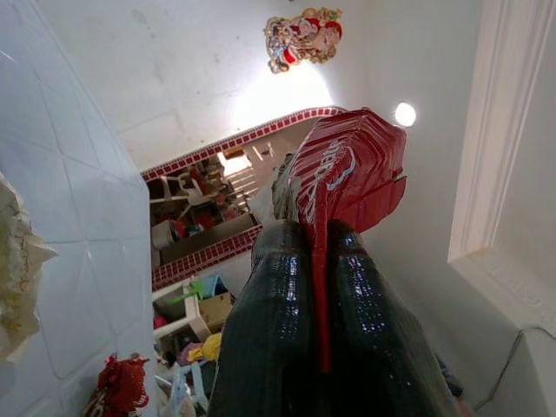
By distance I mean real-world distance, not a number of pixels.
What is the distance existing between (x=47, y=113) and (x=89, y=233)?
0.147 metres

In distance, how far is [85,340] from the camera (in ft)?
0.889

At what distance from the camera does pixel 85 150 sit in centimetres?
46.5

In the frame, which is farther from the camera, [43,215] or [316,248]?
[43,215]

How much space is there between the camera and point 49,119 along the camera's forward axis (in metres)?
0.393

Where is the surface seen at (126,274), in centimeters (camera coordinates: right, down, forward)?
(-18.6, 8.1, 42.5)

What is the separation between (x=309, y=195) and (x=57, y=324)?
0.235m

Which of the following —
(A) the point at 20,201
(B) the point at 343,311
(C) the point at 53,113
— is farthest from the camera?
(C) the point at 53,113

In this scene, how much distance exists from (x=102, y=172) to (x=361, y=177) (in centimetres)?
47.1

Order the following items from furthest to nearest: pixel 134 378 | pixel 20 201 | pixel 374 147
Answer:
1. pixel 134 378
2. pixel 20 201
3. pixel 374 147

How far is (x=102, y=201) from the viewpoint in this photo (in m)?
0.445

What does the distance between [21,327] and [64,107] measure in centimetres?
36.1

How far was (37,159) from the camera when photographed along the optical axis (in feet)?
1.065

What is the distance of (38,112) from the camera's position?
0.372 m

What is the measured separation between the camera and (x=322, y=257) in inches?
2.90

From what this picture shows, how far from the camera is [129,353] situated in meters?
0.337

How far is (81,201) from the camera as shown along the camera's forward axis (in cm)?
38.1

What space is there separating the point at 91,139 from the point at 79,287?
29.0 cm

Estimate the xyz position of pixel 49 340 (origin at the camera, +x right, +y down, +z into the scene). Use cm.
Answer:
(-15.2, 8.8, 23.0)

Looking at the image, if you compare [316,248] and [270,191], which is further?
[270,191]

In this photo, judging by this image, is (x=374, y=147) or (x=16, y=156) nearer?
(x=374, y=147)

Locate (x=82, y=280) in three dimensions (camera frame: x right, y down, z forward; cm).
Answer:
(-17.4, 6.4, 30.8)
